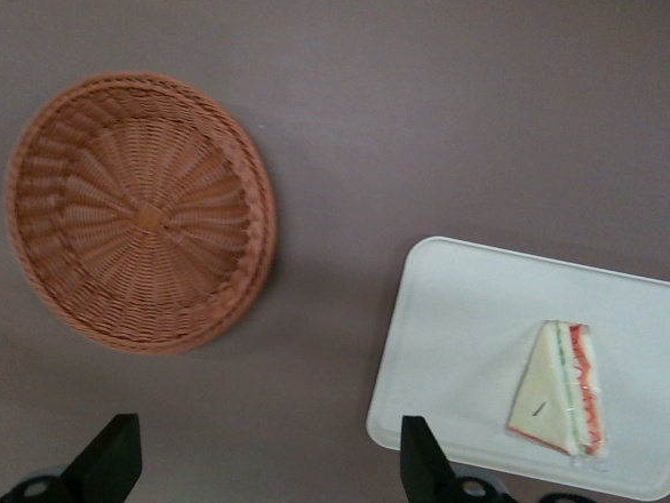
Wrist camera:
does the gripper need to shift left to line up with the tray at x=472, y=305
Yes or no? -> no
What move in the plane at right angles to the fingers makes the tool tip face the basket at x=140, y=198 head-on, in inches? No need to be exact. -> left: 7 inches, up: 3 inches
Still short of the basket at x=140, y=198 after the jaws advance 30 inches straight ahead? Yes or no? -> no
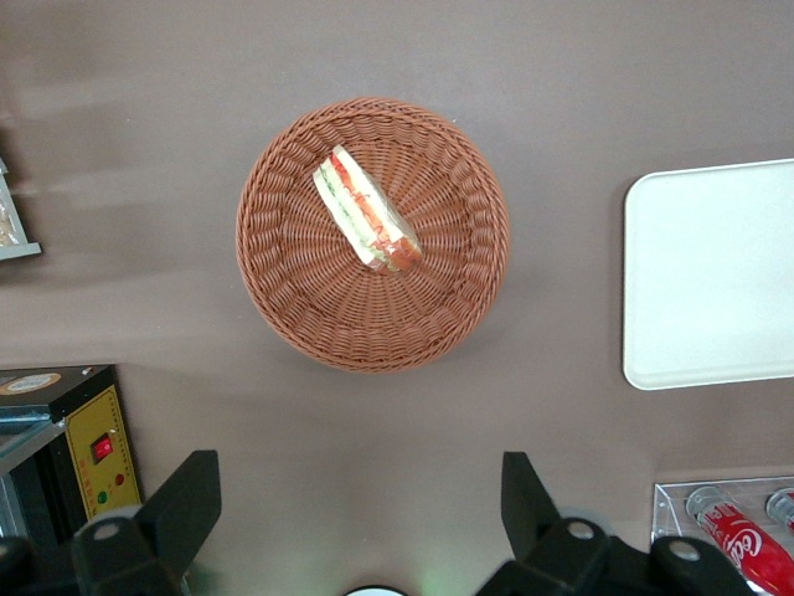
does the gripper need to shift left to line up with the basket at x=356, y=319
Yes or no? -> yes
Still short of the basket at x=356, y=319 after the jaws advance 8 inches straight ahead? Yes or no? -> yes
